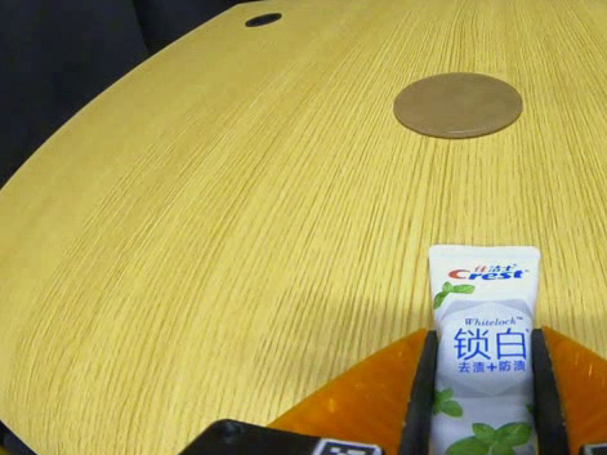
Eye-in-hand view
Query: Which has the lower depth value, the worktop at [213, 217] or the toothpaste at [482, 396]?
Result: The toothpaste.
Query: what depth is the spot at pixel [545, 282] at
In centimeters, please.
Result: 13.8cm.
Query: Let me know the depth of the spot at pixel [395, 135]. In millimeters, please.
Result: 231mm.
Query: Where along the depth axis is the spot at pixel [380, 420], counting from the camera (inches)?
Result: 3.7in.
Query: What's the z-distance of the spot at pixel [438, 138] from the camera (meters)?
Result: 0.219m.
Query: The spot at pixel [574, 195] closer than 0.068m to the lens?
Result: No.
